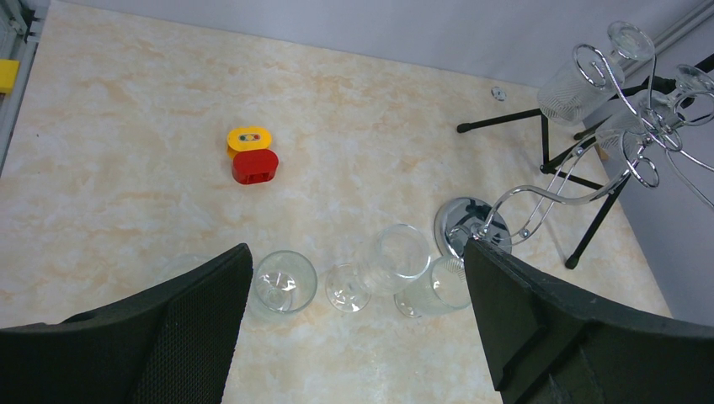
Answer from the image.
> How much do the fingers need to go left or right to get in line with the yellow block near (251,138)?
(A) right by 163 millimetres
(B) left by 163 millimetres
(B)
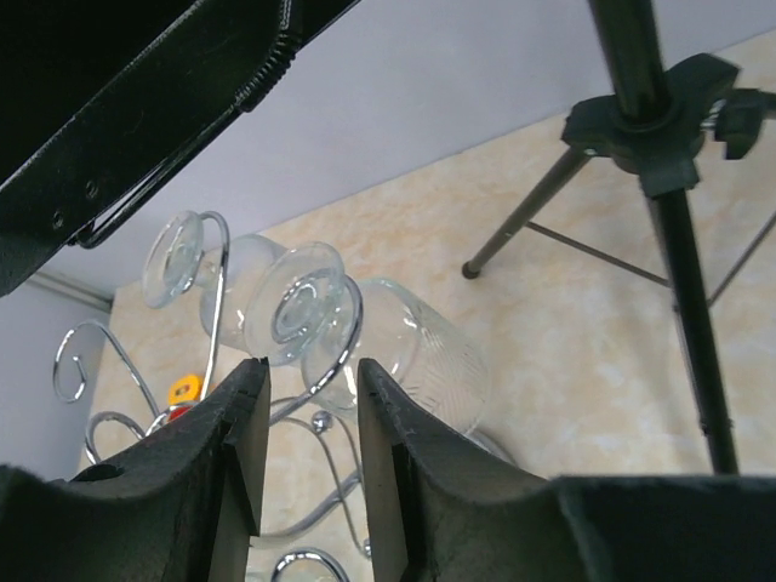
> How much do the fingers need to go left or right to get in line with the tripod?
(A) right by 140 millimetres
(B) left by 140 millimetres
(A)
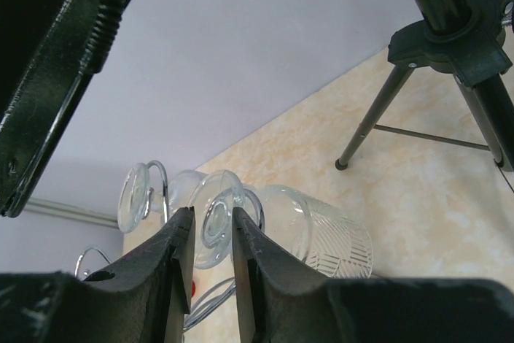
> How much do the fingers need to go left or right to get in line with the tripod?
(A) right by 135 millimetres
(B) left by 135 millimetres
(A)
